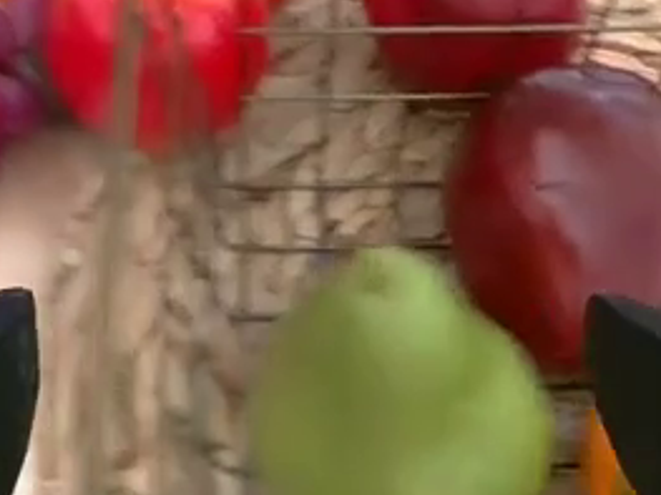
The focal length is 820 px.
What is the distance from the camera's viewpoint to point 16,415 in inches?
3.69

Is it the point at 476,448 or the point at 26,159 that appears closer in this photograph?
the point at 476,448

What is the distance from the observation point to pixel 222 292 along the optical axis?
0.918 ft

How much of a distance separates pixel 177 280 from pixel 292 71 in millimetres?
101

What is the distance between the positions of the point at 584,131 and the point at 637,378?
0.153 m

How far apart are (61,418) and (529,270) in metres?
0.149

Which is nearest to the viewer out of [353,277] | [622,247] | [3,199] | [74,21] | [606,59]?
[353,277]

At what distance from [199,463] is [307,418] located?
7.0 cm

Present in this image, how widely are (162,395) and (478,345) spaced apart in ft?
0.366

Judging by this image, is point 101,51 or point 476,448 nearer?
point 476,448

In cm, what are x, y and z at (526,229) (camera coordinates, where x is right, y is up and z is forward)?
(5.4, 0.5, 23.4)

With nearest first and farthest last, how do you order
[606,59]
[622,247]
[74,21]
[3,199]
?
[622,247], [74,21], [3,199], [606,59]

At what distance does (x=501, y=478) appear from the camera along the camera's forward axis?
0.651ft

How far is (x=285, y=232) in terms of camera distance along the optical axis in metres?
0.293

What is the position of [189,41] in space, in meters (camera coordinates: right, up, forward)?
(-0.044, 0.064, 0.248)

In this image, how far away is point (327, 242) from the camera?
0.959 ft

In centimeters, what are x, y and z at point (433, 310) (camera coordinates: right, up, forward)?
(2.2, -1.3, 18.1)

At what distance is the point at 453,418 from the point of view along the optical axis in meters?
0.190

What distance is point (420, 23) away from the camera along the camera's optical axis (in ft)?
0.897

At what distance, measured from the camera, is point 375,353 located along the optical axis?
181mm

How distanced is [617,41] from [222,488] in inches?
9.50

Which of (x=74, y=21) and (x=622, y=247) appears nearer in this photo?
(x=622, y=247)

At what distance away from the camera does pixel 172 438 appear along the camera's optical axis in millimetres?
256
